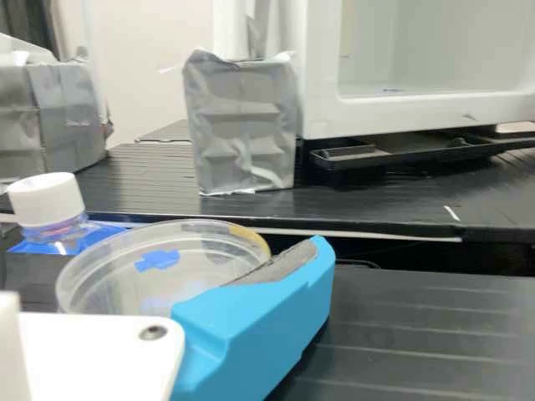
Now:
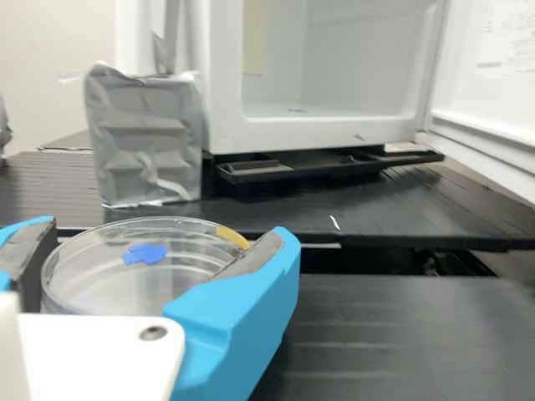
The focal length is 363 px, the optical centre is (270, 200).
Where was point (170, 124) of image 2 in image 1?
[265, 109]
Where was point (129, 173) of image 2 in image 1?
[224, 160]
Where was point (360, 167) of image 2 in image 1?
[471, 151]
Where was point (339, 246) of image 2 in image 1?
[459, 239]
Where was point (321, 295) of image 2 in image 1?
[455, 298]
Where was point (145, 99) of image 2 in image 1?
[241, 84]
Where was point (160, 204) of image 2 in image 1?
[253, 192]
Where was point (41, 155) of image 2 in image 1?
[141, 147]
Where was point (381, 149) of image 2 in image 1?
[493, 131]
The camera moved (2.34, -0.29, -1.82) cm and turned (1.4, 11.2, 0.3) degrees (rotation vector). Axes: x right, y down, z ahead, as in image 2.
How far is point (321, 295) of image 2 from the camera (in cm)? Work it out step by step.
Match in image 1: (455, 298)
Lens distortion: small
With the camera's turn undone = (455, 298) rotated by (-1.4, -11.2, -0.3) degrees = (374, 299)
Parallax in x = 374 - 321 = 53 px
Pixels from centre = 374 - 270 = 104 px
Depth = (focal length × move right - pixels from centre × move ahead) / parallax = (363 × 2.34 - 104 × (-1.82)) / 53 = (849.42 - (-189.28)) / 53 = 1038.7 / 53 = 19.6 cm
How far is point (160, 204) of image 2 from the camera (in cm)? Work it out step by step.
Match in image 1: (253, 192)
Lens distortion: small
With the camera's turn undone = (253, 192) rotated by (-1.4, -11.2, -0.3) degrees = (180, 201)
Parallax in x = 180 - 160 = 20 px
Pixels from centre = 180 - 270 = -90 px
Depth = (focal length × move right - pixels from centre × move ahead) / parallax = (363 × 2.34 - (-90) × (-1.82)) / 20 = (849.42 - 163.8) / 20 = 685.62 / 20 = 34.3 cm
